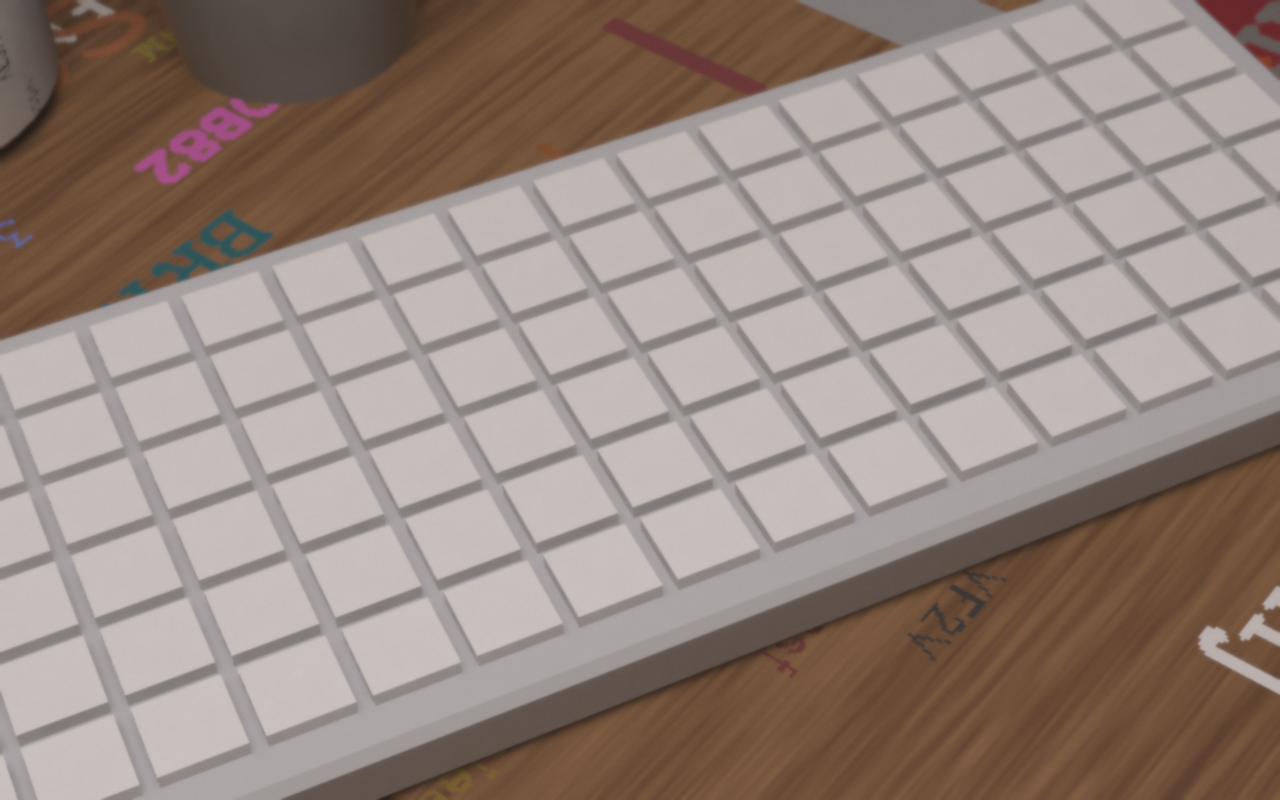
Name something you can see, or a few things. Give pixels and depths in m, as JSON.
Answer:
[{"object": "keyboard", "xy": [633, 410], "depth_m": 0.452}]

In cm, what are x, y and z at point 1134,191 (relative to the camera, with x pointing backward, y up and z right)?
(-49.0, 4.2, 10.0)

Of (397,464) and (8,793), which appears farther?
(397,464)

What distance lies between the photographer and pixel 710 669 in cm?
43.0

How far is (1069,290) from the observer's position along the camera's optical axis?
470mm

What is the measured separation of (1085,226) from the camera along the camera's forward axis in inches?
19.17

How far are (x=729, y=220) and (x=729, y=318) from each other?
0.088 feet

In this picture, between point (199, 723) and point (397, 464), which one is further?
point (397, 464)

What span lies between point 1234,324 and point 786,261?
88 millimetres

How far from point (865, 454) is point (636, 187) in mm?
90

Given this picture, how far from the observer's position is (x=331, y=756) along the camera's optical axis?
40.3 centimetres

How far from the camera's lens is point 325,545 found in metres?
0.436

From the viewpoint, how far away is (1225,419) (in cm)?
44.9

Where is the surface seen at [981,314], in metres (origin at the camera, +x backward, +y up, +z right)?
(-0.466, 0.017, 0.066)

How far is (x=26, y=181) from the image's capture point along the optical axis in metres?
0.534

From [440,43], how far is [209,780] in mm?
219

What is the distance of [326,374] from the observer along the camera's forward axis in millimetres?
465

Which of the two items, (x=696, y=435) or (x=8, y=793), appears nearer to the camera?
(x=8, y=793)
